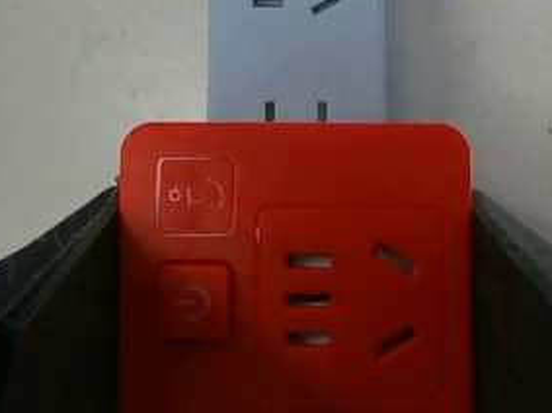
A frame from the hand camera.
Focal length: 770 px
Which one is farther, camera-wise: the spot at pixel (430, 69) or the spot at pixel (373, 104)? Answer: spot at pixel (430, 69)
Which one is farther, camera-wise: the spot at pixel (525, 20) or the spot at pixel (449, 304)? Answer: spot at pixel (525, 20)
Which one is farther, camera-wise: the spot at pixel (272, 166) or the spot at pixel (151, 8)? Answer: spot at pixel (151, 8)
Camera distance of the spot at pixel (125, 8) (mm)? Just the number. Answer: 258
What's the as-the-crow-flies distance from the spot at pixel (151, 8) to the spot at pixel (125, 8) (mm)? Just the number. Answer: 10
